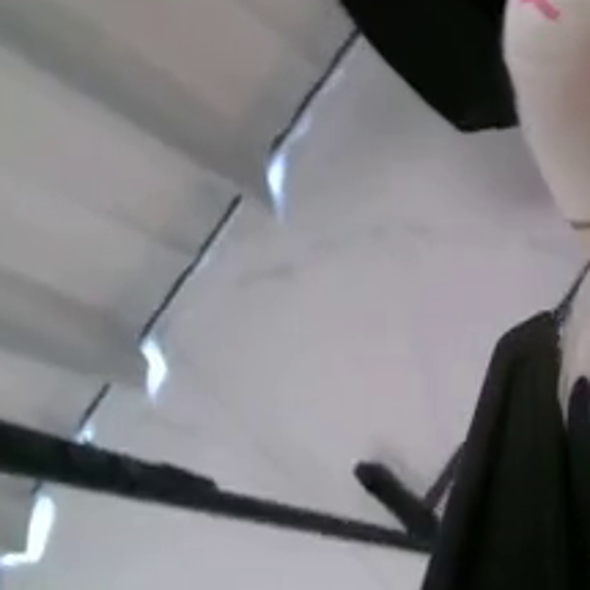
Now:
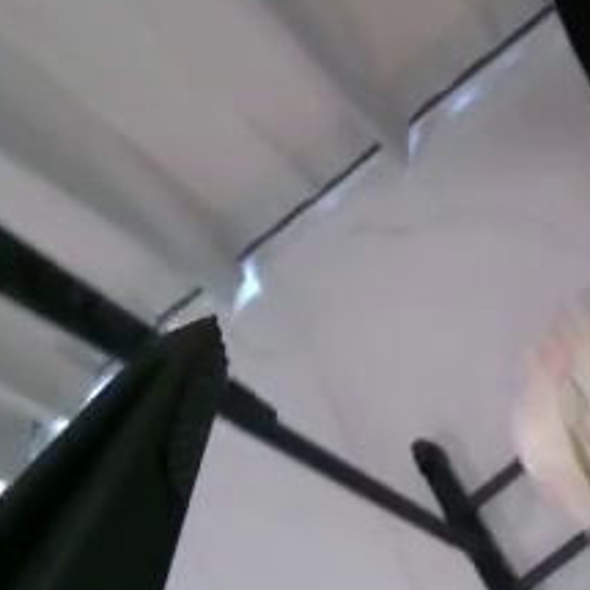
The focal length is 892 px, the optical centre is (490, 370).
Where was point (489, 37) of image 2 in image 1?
[314, 65]
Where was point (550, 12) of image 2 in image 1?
[363, 26]
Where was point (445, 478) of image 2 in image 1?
[395, 492]
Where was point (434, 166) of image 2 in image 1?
[299, 202]
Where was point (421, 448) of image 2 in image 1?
[363, 472]
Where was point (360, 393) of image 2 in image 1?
[294, 437]
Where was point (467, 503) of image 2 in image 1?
[422, 508]
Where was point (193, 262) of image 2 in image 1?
[93, 361]
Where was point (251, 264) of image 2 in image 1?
[151, 346]
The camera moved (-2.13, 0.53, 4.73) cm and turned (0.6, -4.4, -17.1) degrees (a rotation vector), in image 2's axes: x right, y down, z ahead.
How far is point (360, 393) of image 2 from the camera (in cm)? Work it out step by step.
Same point in image 1: (294, 437)
Lens distortion: small
With the camera's turn undone = (294, 437) rotated by (-0.6, 4.4, 17.1) degrees = (352, 396)
Disparity in x = 352 - 360 = -8 px, too small to triangulate
Depth by eye: about 139.6 cm
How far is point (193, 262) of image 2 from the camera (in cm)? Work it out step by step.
Same point in image 1: (93, 361)
Lens distortion: small
With the camera's turn undone = (93, 361) rotated by (-0.6, 4.4, 17.1) degrees = (190, 267)
Disparity in y = 267 - 262 = 5 px, too small to triangulate
Depth by eye: about 151.2 cm
